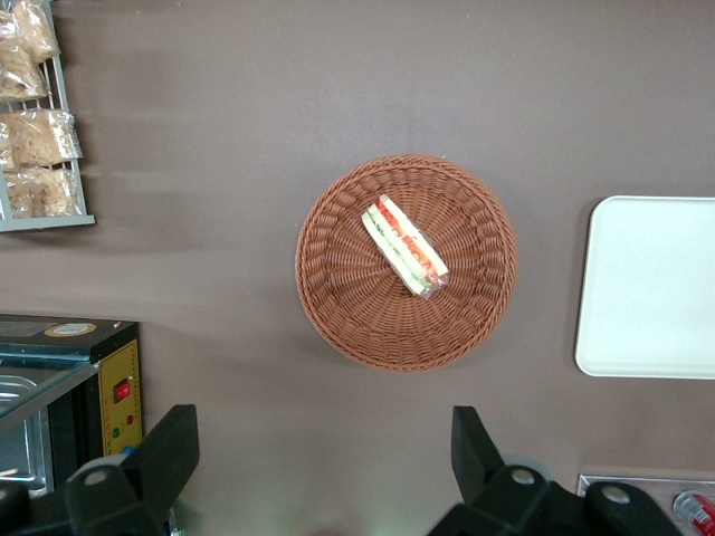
Prompt: Is the point at (x=464, y=170) or is the point at (x=110, y=240) the farther one from the camera?
Response: Seen from the camera, of the point at (x=464, y=170) and the point at (x=110, y=240) the further one is the point at (x=110, y=240).

Prompt: Need depth of the point at (x=339, y=371) from the camera. No need to be exact.
Response: From where the picture was taken, the point at (x=339, y=371) is about 66 cm away.

Prompt: Say how far the point at (x=212, y=203) is from the point at (x=464, y=170). No need to be exact.
Response: The straight-line distance between the point at (x=212, y=203) and the point at (x=464, y=170) is 35 cm.

Prompt: How far is the point at (x=683, y=246) from me, looking through this camera? No need to be exact.
Response: In this image, the depth of the point at (x=683, y=246) is roughly 61 cm.

Prompt: Give the depth of the point at (x=212, y=203) relative to the camera. No need to be exact.
Response: Measured from the camera, the point at (x=212, y=203) is 62 cm away.

Prompt: Distance of the point at (x=683, y=246) relative to the point at (x=339, y=371)? No need to be exact.
Response: A string stretched from the point at (x=339, y=371) to the point at (x=683, y=246) would measure 53 cm.

